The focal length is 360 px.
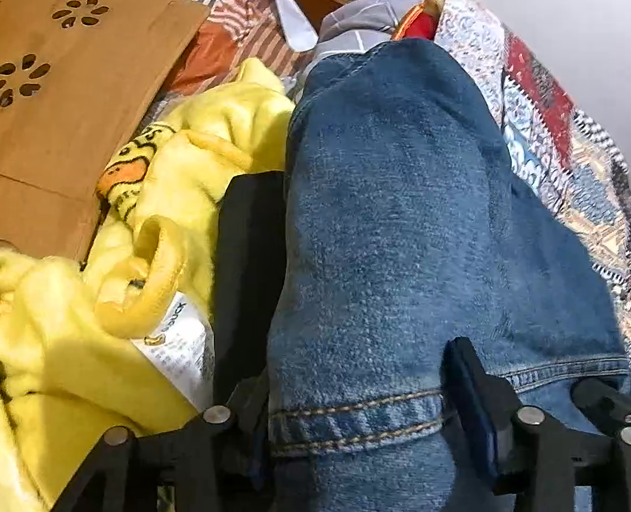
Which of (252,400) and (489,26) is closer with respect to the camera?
(252,400)

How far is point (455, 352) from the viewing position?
84mm

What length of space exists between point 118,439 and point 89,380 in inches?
3.61

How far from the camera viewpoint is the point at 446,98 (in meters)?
0.12

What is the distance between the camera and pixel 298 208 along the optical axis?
10.4 cm

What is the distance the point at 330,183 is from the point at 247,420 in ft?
0.22

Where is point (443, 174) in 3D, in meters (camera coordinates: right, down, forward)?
(0.039, -0.026, 0.105)

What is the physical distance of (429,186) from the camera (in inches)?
4.01

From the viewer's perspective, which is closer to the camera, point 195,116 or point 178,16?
point 195,116

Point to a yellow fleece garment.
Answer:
(82, 289)

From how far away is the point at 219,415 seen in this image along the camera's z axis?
0.244 feet

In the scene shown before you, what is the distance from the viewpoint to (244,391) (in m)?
0.09

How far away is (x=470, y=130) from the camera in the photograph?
0.12 m

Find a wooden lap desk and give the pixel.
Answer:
(25, 114)

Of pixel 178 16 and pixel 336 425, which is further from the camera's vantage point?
pixel 178 16

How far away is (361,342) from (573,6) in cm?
133.8

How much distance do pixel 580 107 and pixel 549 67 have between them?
0.769 ft

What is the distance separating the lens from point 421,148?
107mm

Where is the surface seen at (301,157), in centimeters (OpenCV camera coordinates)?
(-0.5, -3.1, 11.1)
